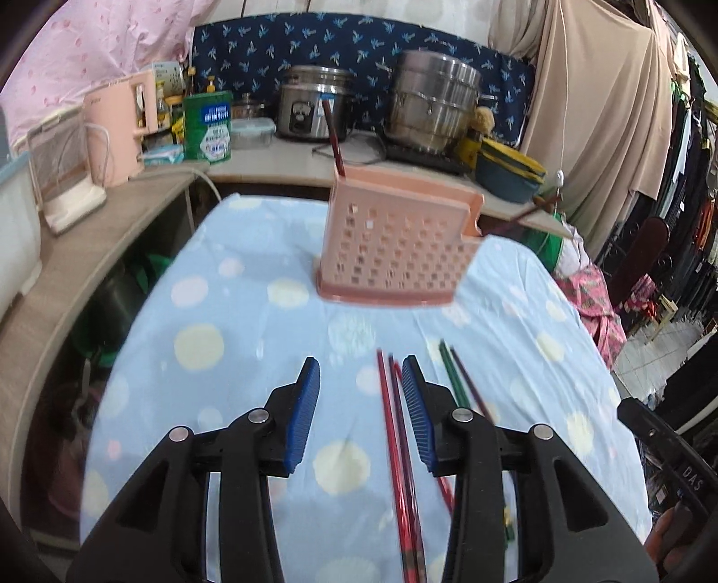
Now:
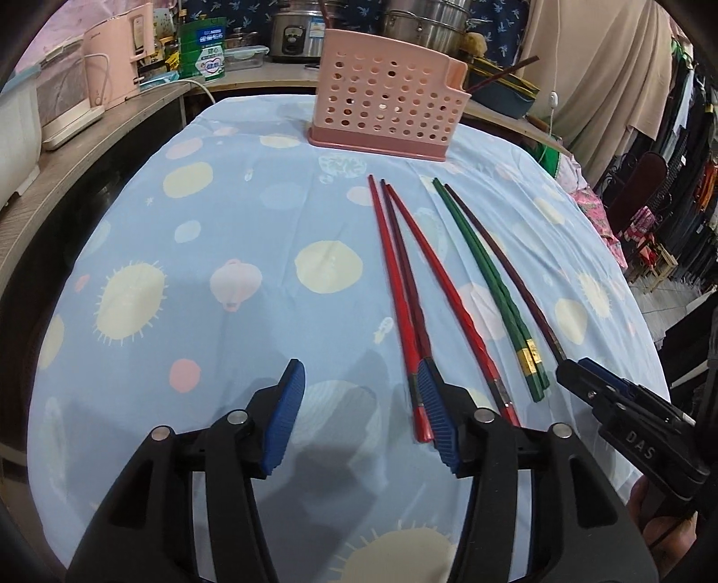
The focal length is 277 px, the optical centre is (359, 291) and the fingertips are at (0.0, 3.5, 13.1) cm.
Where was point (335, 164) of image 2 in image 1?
[345, 337]
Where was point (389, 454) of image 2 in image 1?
out of view
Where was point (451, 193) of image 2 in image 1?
[455, 359]
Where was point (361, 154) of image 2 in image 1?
[369, 315]
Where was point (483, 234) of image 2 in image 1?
[479, 404]
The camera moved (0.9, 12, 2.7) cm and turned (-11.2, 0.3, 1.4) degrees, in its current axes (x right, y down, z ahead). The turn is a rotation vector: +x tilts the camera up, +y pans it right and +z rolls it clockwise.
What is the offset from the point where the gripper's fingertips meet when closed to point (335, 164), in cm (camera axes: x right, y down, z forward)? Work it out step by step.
Match in image 1: (345, 337)
Lens distortion: too large to triangulate
Depth by eye ≈ 26.3 cm
Right of the camera ≈ -2.5 cm
Down from the camera ≈ -13.1 cm
Offset = (right, down, depth) − fingertips = (-2.5, -13.1, 26.3) − (0.0, 3.5, 13.1) = (-2.5, -16.6, 13.2) cm
Is that point where the fingertips would close? no
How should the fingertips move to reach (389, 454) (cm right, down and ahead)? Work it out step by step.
Match in image 1: out of view, so can't triangulate
Depth by eye ≈ 12.2 cm
Right of the camera ≈ 1.5 cm
Down from the camera ≈ 8.3 cm
Offset = (right, down, depth) − fingertips = (1.5, 8.3, 12.2) − (0.0, 3.5, 13.1) = (1.5, 4.8, -0.9) cm
Is that point where the fingertips would close? no
